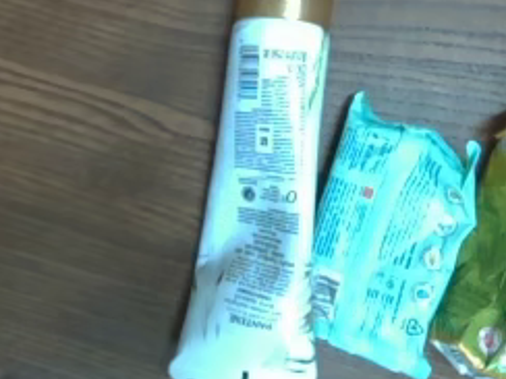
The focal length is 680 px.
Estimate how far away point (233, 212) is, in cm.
33.7
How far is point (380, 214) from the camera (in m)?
0.341
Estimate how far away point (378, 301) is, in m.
0.340
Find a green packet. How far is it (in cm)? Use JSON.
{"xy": [397, 216], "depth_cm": 34.0}
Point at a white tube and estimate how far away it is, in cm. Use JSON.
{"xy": [245, 340], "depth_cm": 33.2}
